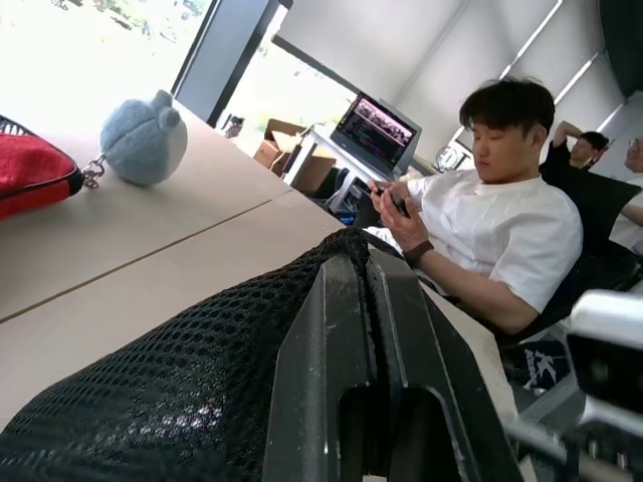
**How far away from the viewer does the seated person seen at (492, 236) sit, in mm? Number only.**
894

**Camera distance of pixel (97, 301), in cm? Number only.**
24.1

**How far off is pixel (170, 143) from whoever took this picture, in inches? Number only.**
13.8

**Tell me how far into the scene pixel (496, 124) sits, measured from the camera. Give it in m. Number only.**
0.907

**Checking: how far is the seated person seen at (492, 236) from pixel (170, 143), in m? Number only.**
0.753

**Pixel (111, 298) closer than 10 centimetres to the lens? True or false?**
false

